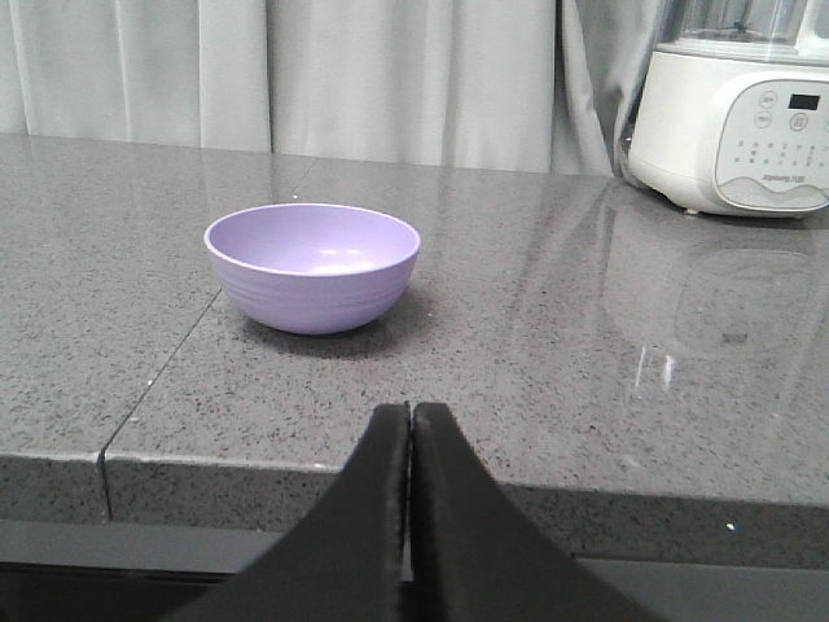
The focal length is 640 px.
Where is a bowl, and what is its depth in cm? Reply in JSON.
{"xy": [355, 253], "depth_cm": 45.6}
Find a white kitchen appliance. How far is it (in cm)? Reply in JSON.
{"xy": [729, 139], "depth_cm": 64.7}
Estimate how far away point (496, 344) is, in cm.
40.7
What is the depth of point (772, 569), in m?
0.310
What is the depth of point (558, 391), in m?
0.361
